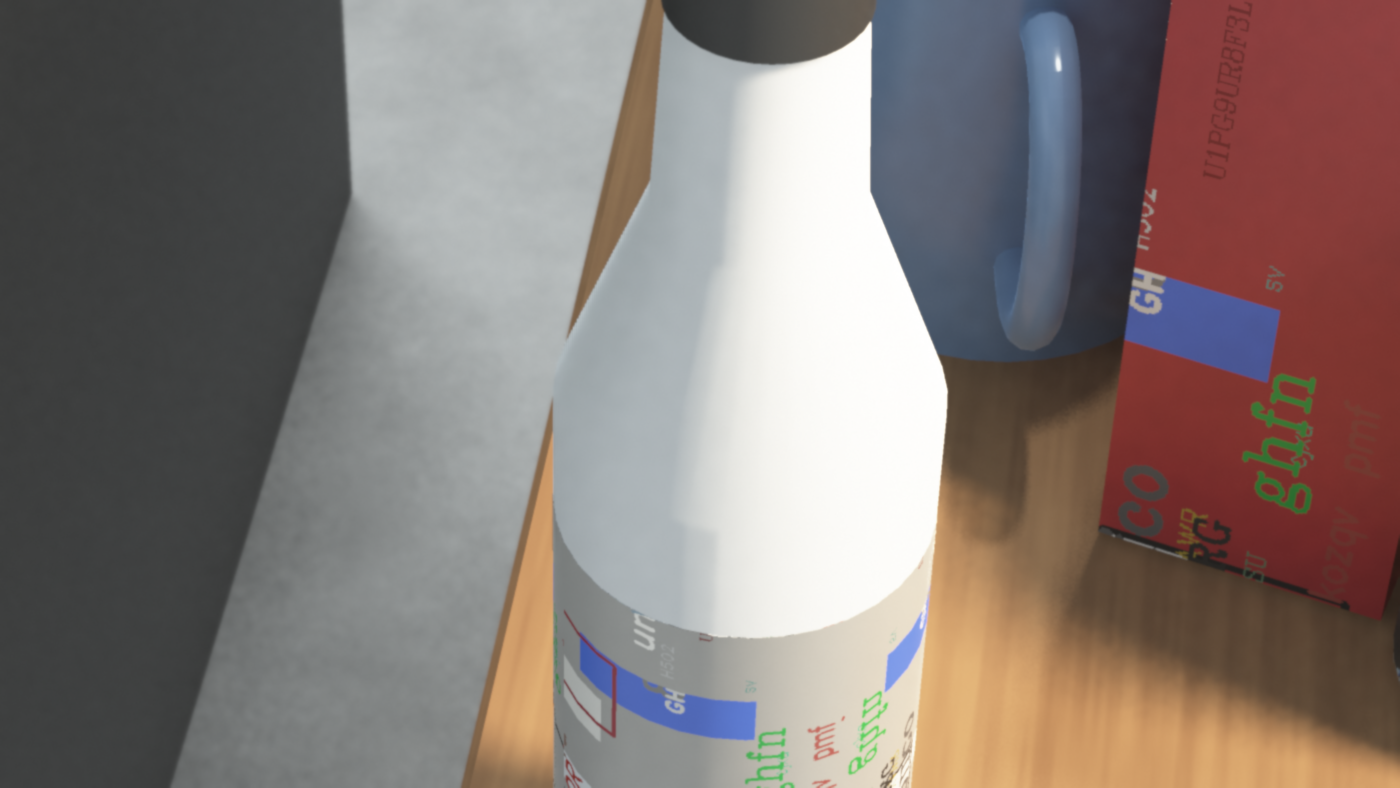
**Which of the two, pixel [878, 183] or pixel [857, 16], is further from the camera? Reply in plain English.**
Pixel [878, 183] sits farther back.

**How far does the mug seen at [973, 163] lie from the point of view of this shot? Reply in plain English.**
About 75.8 cm from the camera.

**Tell me the distance between the camera and pixel [518, 388]. Reply in plain English.**
It's about 200.5 cm away.

**distance from pixel [857, 16] to the mug seen at [973, 163]? Reply in plain English.**
approx 23.5 cm

**What is the depth value of pixel [711, 668]? Reply in plain English.**
58.7 cm or so.

**Who's farther from the camera here, pixel [1353, 490] or pixel [365, 126]? Reply in plain English.**
Pixel [365, 126] is farther.

